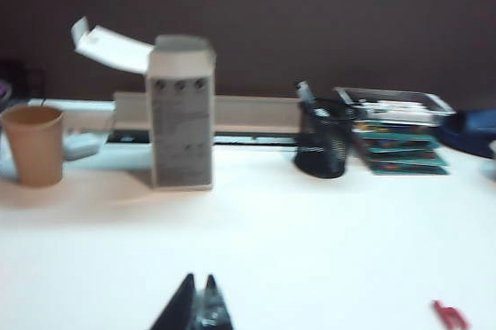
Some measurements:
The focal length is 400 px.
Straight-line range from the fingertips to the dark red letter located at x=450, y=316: 37.5 centimetres.
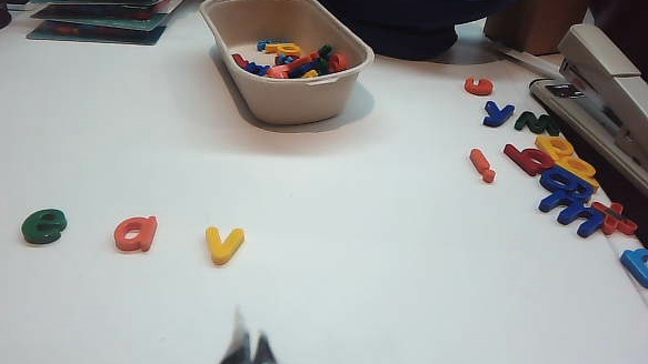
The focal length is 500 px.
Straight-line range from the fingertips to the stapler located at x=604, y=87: 37.3 centimetres.
